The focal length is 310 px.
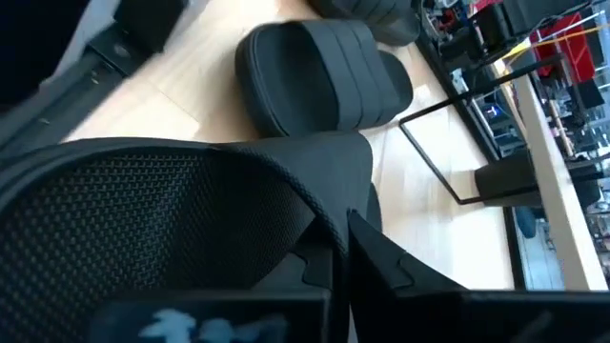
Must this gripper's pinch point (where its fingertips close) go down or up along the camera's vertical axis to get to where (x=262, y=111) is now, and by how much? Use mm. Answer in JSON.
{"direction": "up", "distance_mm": 59}

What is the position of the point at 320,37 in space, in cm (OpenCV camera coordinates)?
(1.1, -9.9, 22.4)

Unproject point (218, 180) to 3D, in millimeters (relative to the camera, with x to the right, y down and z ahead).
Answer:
(-30, 3, 107)

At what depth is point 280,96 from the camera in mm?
220

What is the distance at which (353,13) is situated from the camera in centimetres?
33.2

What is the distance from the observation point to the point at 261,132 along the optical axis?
213 mm

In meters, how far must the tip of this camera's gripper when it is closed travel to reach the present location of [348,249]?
0.025

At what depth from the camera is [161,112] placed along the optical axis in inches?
7.06

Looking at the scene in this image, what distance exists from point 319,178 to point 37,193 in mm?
70

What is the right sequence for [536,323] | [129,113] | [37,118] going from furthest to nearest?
[129,113]
[37,118]
[536,323]

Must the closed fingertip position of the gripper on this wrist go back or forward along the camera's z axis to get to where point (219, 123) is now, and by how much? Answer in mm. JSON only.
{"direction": "forward", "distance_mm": 98}

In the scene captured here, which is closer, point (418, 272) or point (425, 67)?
point (418, 272)

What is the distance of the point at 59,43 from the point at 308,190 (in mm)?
157

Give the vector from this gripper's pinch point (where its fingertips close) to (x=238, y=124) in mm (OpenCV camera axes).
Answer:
(-59, -53, 110)

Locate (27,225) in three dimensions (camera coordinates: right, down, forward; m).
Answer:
(-0.065, 0.012, 0.071)

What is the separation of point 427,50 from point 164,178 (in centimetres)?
60.9

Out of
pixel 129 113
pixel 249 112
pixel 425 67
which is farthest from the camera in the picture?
pixel 425 67

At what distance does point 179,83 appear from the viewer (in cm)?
19.3

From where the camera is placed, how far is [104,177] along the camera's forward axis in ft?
0.273

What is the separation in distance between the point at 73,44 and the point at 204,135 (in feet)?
0.260

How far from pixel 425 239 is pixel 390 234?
0.084 meters

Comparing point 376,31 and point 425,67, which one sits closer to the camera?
point 376,31

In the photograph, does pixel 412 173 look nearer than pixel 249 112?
No

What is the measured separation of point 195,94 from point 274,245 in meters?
0.128

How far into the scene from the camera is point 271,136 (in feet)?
0.681

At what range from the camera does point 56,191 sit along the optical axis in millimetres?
75

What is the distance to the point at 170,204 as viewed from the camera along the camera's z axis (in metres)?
0.099
